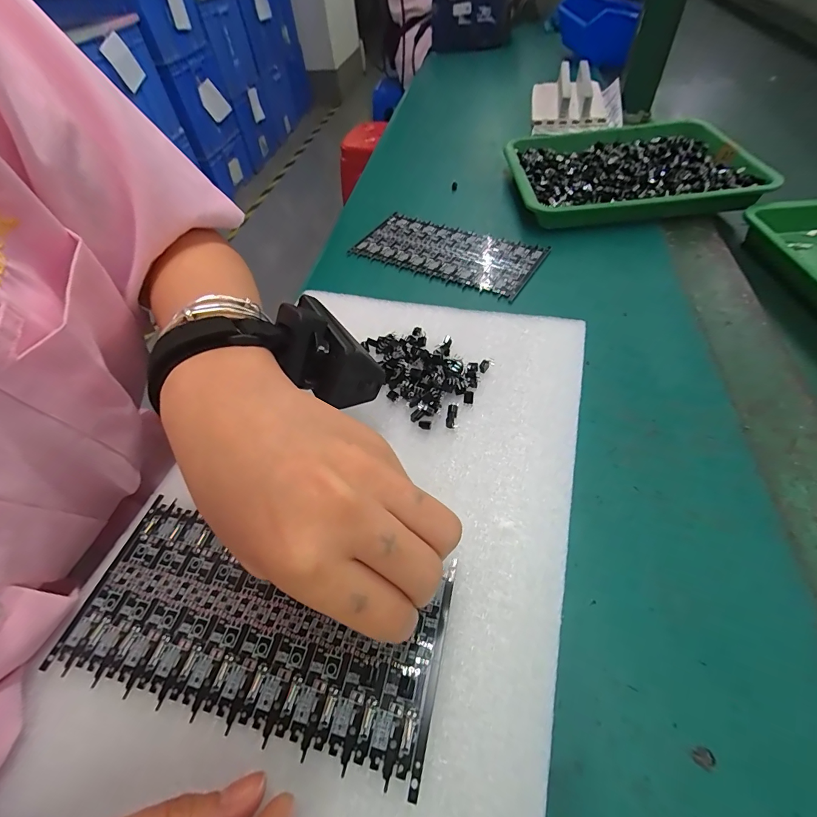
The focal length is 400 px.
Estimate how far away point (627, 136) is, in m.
0.392
